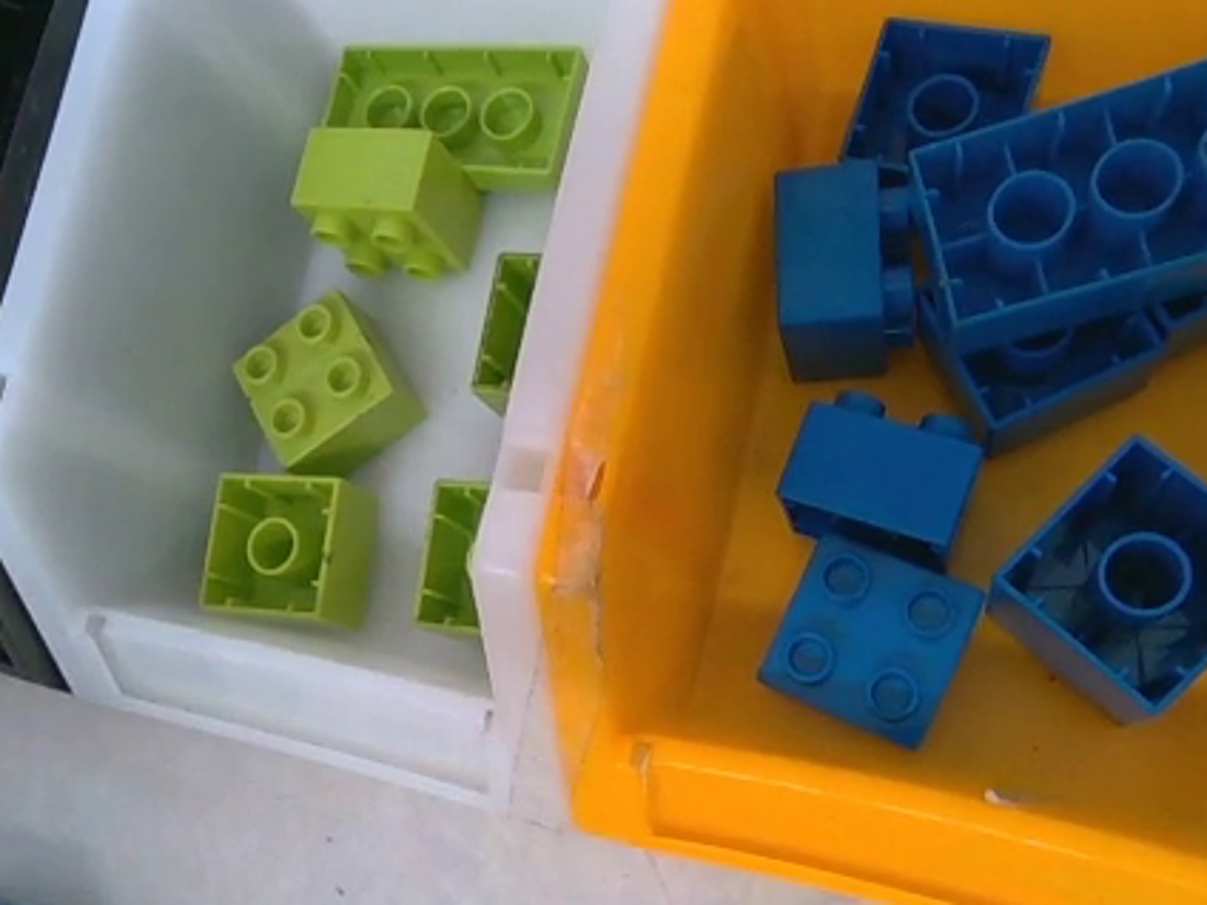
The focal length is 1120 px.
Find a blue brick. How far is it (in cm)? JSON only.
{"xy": [875, 633], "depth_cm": 20.4}
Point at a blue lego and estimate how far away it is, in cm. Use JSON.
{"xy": [1148, 576], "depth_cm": 17.8}
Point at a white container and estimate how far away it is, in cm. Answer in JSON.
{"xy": [166, 254], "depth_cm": 24.1}
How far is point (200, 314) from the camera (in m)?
0.253
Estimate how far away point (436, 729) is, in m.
0.209
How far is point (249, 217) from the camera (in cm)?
26.4
